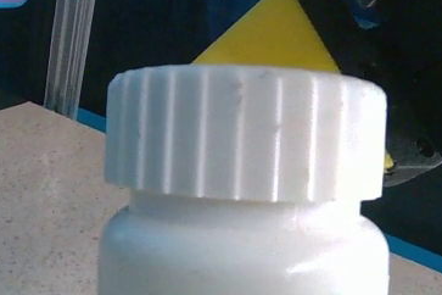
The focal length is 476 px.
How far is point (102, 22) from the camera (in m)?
0.69
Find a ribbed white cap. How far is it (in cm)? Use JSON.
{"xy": [245, 140], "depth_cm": 5.2}
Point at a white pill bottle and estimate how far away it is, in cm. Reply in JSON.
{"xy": [245, 293], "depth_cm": 5.2}
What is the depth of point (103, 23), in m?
0.69
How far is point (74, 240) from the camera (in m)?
0.44
